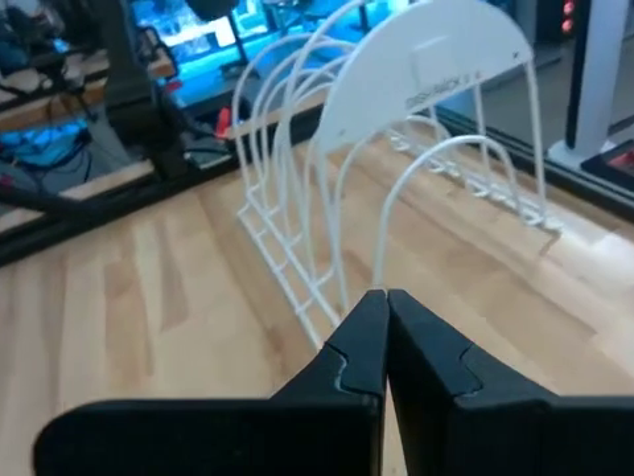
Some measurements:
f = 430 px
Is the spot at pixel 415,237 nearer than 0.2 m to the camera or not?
No
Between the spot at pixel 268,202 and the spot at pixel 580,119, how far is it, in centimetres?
174.6 cm
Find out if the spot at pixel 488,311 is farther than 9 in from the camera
Yes
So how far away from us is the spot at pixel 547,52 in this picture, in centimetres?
292.3 cm
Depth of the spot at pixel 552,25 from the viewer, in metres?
2.954 m
